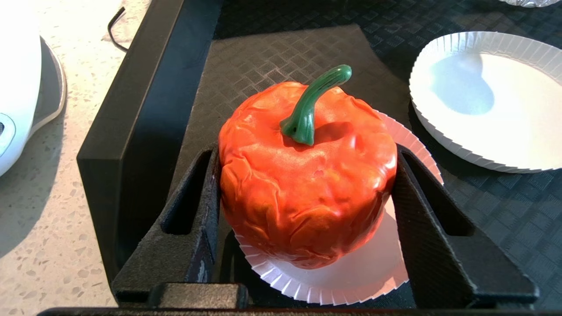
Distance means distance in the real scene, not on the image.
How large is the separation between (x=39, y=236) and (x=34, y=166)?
0.161 feet

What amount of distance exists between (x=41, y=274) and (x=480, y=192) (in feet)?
0.76

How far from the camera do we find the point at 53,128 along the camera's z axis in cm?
19.2

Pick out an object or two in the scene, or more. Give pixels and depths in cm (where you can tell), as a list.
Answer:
- small white paper plate (351, 272): 12.9 cm
- black textured tray (272, 57): 21.7 cm
- green stem (311, 105)
- speckled counter (40, 210): 16.4 cm
- orange-red fruit (303, 184): 9.0 cm

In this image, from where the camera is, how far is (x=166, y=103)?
0.18m

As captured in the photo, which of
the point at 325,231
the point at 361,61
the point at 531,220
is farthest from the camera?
the point at 361,61

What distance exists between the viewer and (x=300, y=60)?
0.696ft

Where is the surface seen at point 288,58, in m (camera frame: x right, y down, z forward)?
(0.005, -0.074, 0.215)

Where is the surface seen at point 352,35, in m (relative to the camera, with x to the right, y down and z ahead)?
(0.055, -0.094, 0.219)

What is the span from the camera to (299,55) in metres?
0.22

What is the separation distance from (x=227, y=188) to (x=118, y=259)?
8.5 cm

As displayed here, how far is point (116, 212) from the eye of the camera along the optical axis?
0.14 metres

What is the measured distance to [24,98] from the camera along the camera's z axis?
6.54 inches

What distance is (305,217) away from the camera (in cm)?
8.6

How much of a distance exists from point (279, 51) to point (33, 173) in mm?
183

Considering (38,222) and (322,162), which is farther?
(38,222)

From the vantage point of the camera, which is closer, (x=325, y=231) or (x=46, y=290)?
(x=325, y=231)

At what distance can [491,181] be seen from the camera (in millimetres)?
150
